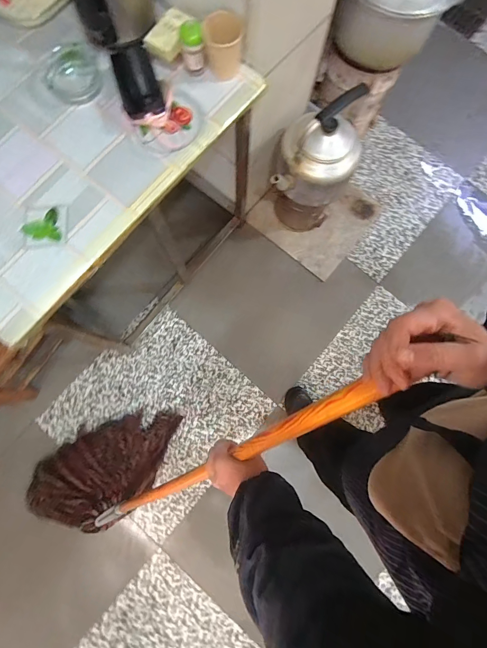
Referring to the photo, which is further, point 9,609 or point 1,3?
point 9,609

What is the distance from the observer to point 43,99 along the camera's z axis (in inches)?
25.56

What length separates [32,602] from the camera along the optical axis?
1.213m

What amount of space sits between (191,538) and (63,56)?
53.72 inches

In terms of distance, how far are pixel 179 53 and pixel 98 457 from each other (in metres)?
1.108

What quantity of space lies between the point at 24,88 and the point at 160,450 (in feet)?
3.381

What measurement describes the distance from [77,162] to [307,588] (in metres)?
0.725

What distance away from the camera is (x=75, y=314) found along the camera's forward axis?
117.5 centimetres

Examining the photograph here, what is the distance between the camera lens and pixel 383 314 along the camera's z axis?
4.133 feet

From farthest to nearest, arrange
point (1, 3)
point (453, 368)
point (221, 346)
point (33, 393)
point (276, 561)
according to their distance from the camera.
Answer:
point (221, 346) → point (33, 393) → point (1, 3) → point (276, 561) → point (453, 368)

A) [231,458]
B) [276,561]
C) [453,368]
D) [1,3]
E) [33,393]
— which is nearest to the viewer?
[453,368]

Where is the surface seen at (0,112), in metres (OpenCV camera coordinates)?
(-0.464, -0.405, 0.639)

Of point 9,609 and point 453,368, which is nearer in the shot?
point 453,368

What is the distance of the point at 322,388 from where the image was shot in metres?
1.220

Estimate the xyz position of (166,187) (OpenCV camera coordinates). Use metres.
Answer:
(-0.145, -0.257, 0.634)

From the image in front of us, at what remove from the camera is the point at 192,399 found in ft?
3.974

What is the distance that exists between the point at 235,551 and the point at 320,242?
1084mm

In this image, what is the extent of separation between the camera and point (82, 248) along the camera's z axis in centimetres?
61.6

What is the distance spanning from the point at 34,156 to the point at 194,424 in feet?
2.935

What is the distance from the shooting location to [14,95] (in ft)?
2.111

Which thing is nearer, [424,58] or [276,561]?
[276,561]

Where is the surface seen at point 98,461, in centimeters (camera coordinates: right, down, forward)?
(-46.6, 43.4, 111.6)

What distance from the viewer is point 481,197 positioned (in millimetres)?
1346
